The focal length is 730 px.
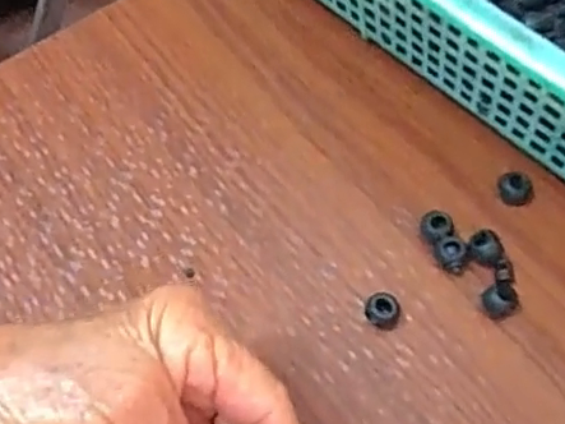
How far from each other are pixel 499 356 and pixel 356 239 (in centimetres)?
8.4

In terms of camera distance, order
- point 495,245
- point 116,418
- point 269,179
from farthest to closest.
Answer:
point 269,179 → point 495,245 → point 116,418

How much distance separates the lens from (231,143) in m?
0.381

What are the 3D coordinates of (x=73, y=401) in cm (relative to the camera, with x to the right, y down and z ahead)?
(-6.2, 5.6, 21.4)

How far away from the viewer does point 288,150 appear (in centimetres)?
37.9

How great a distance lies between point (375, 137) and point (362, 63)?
5.0 centimetres

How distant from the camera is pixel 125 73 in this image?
15.87 inches

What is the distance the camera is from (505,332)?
334 mm

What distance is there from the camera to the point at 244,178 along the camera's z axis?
0.369 meters

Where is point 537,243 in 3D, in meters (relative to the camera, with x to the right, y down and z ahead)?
(0.122, 0.015, 0.349)

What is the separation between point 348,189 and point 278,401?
6.22 inches

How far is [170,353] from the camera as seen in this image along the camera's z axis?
229 mm

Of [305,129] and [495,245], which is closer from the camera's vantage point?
[495,245]

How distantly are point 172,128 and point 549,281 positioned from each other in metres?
0.203

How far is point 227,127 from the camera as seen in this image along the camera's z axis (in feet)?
1.272

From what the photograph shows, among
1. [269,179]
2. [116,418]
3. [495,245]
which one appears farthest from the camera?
[269,179]

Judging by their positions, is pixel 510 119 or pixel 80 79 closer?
pixel 510 119

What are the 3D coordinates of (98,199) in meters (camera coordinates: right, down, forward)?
(-0.093, -0.006, 0.366)

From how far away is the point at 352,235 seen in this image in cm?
35.4

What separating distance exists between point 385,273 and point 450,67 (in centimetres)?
10.6

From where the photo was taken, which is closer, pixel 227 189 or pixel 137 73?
pixel 227 189

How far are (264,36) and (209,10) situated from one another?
36 millimetres

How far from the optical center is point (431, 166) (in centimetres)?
36.6
